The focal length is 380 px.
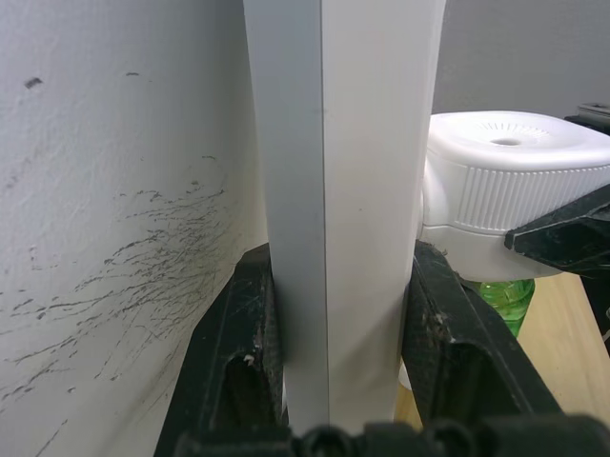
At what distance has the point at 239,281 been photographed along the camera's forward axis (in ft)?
0.248

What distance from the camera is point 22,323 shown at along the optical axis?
0.217 ft

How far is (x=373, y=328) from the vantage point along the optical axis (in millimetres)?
75

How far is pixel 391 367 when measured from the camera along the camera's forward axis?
0.271ft

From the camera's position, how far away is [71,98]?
61 mm

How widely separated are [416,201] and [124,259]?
0.203 ft

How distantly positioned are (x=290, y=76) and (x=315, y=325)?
0.149 feet

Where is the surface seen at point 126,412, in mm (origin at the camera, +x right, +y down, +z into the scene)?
(-47, 49, 98)

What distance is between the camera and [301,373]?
83mm

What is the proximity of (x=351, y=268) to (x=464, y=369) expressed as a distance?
0.98 inches

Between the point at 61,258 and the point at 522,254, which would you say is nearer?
the point at 61,258

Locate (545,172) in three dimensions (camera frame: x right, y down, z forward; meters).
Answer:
(0.059, -0.014, 0.092)

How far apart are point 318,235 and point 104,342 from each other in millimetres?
57

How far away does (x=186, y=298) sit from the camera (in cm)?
10.7

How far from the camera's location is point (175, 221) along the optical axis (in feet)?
0.297

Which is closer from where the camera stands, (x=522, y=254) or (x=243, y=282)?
(x=243, y=282)

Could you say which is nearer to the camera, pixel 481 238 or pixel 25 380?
pixel 25 380

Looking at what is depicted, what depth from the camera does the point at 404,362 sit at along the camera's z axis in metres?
0.080

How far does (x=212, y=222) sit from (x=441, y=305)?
0.066 meters

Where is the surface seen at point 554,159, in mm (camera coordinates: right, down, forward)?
(61, -17, 91)
